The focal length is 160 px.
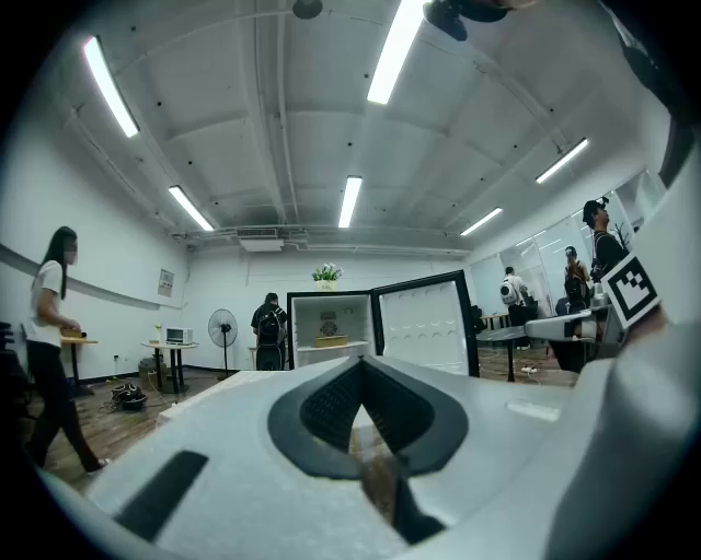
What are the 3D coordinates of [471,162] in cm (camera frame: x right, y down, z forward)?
(238.1, -234.6, 248.3)

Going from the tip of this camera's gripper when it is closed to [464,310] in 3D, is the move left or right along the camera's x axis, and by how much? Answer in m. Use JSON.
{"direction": "right", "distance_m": 0.427}

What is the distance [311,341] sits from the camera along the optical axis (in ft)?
2.861

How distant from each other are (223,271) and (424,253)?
5449mm

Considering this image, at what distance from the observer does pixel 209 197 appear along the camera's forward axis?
8.091 ft

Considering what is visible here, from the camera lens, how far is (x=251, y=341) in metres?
3.291

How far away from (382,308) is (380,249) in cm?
356.4

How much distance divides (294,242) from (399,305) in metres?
3.327

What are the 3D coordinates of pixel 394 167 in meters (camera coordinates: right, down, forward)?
(0.790, -2.097, 2.724)

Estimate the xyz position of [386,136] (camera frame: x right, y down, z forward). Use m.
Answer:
(0.518, -2.234, 2.081)

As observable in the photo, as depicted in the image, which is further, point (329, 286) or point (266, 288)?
point (266, 288)

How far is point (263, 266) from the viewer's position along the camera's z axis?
378.1 centimetres

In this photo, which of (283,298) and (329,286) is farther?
(283,298)

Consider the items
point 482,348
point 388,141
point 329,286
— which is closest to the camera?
point 329,286

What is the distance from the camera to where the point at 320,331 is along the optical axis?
90.2 cm

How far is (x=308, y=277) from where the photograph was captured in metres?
3.911

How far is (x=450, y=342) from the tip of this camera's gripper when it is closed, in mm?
631

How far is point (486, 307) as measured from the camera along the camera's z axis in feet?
13.592

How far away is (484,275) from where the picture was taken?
14.156 ft

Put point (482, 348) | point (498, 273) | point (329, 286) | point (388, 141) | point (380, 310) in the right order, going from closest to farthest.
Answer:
1. point (380, 310)
2. point (329, 286)
3. point (388, 141)
4. point (482, 348)
5. point (498, 273)

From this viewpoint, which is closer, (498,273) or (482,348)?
(482,348)

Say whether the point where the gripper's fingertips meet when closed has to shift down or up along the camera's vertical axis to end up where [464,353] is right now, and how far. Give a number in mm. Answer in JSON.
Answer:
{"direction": "down", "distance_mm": 234}

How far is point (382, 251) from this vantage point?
166.45 inches

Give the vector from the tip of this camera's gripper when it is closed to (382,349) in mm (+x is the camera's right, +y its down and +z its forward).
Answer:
(127, 266, 595)

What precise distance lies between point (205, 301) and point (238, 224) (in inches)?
80.39

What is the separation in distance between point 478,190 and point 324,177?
3.698 meters

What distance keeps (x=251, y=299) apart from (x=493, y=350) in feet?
18.174
